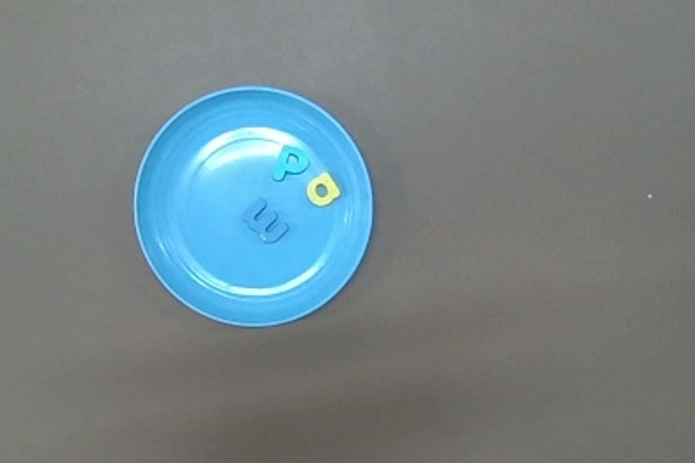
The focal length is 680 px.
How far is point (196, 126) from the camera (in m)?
0.558
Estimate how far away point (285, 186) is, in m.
0.574
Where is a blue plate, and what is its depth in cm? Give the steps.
Location: (254, 191)
Opposite edges: (135, 207), (372, 207)
Size in the image = 372 − 135 = 237 px
Actual size ≈ 19.7 cm
Depth = focal length × actual size / size in the image = 680 × 19.7 / 237 = 56.5 cm
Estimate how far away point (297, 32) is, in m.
0.559
